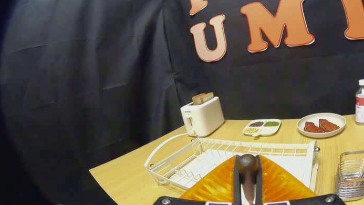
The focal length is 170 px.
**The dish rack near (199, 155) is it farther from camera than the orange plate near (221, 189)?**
yes

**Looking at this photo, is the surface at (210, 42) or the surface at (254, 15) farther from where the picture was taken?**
The surface at (210, 42) is deeper.

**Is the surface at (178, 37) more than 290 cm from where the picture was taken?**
no

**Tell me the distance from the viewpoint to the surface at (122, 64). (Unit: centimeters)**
Approximately 115.8 cm.

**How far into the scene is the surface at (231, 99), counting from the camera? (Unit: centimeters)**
That's 103.5 cm.

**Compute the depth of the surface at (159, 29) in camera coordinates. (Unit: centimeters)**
Roughly 127.5 cm from the viewpoint.

